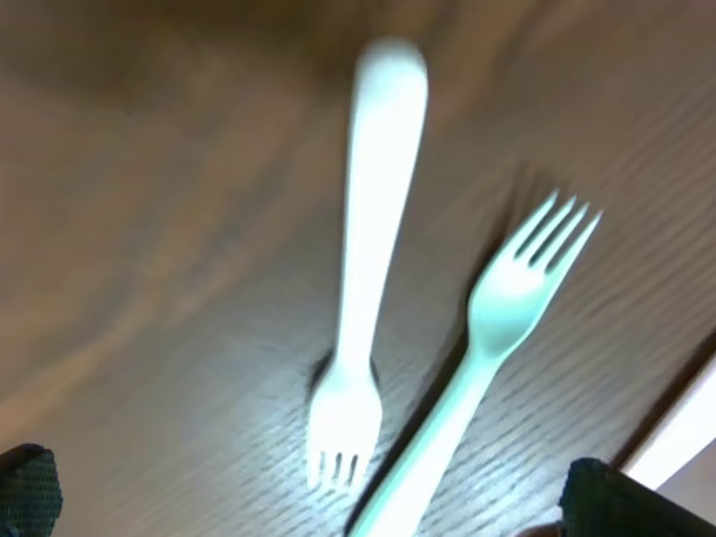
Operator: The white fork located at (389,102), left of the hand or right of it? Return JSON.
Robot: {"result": "right"}
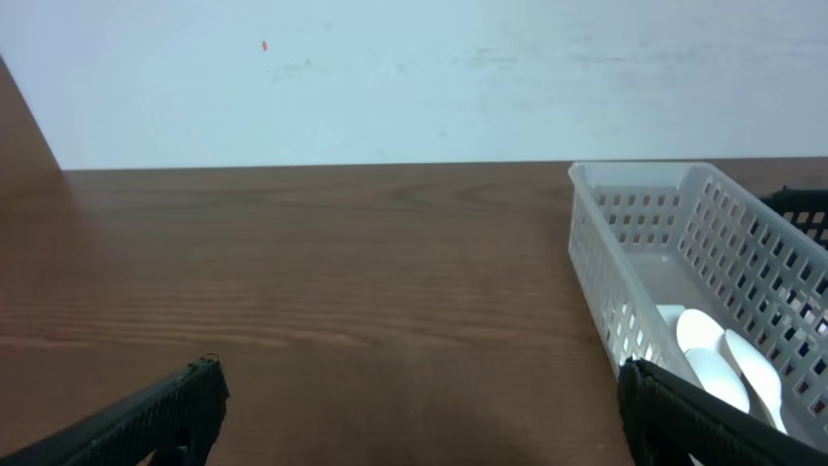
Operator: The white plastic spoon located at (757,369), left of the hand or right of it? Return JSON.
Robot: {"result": "right"}
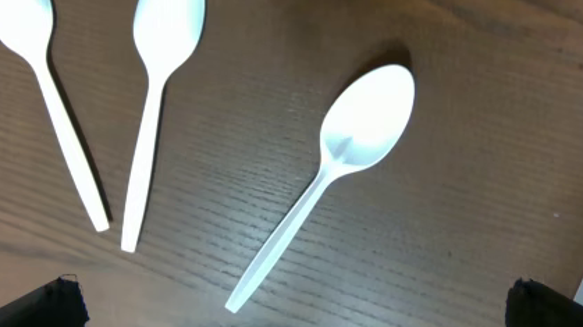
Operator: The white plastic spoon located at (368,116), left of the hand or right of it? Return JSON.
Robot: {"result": "right"}
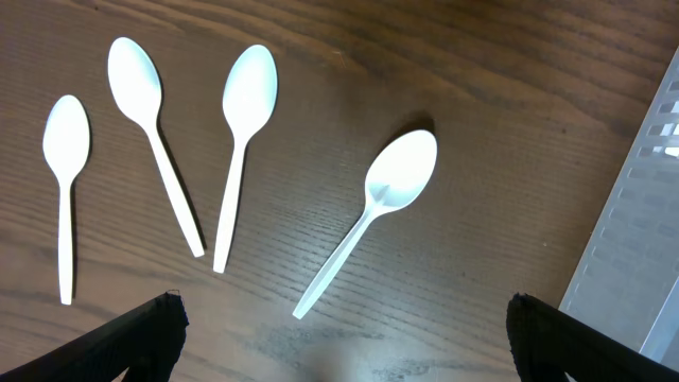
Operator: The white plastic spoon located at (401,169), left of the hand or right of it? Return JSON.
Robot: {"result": "right"}
